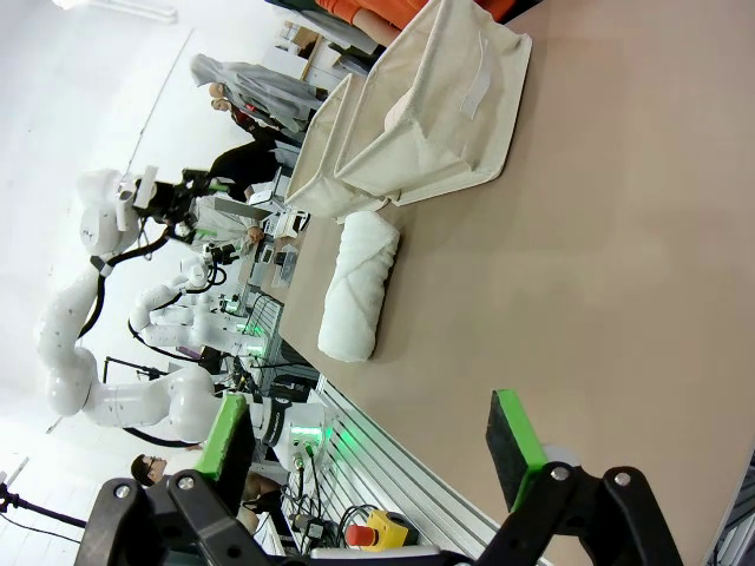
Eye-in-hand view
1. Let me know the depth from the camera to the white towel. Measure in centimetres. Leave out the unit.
59.2
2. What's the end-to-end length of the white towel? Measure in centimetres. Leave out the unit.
21.6
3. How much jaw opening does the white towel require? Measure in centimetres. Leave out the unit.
8.0
